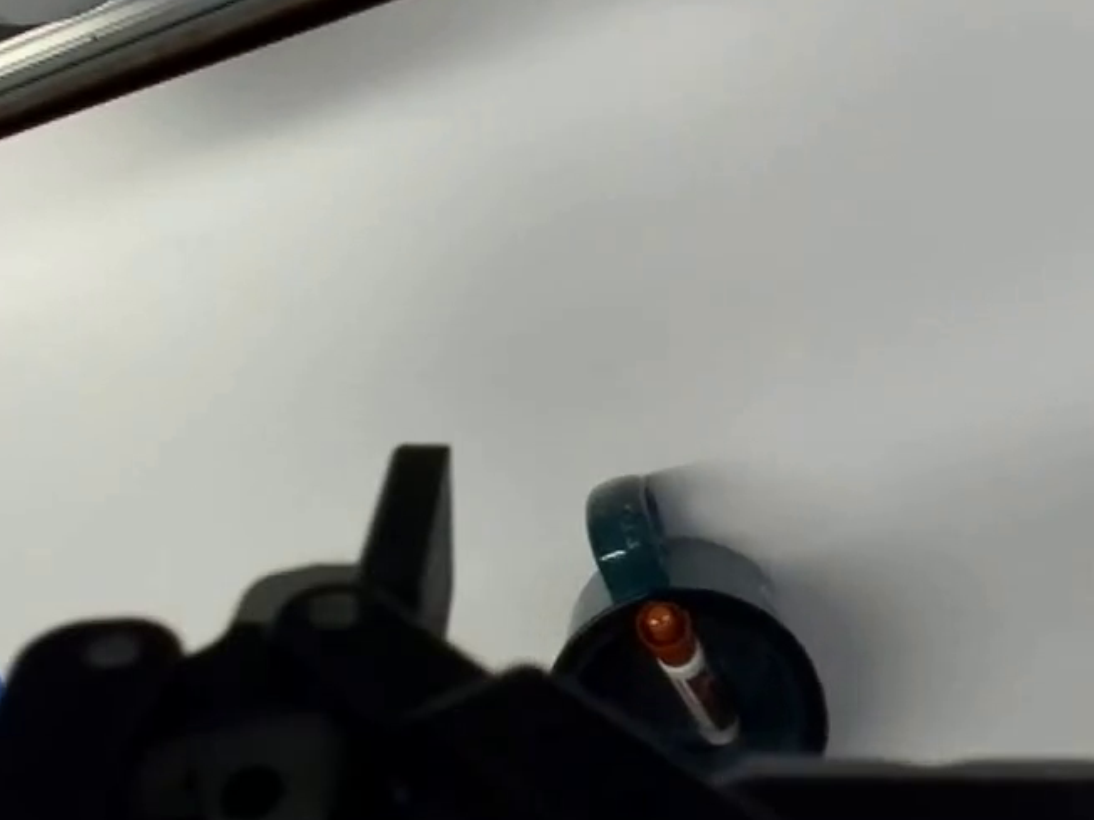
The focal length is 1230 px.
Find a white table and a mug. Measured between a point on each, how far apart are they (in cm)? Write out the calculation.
White table: pixel (720, 213), depth ≈ 51.9 cm
Mug: pixel (630, 547), depth ≈ 45.9 cm
Gap in the image plane ≈ 13.8 cm
Depth gap = 51.9 - 45.9 = 6.0 cm
Distance = √(gap in the image plane² + depth gap²) = √(13.8² + 6.0²) = 15.0 cm
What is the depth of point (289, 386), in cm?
54.3
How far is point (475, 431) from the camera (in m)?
0.539
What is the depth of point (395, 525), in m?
0.134
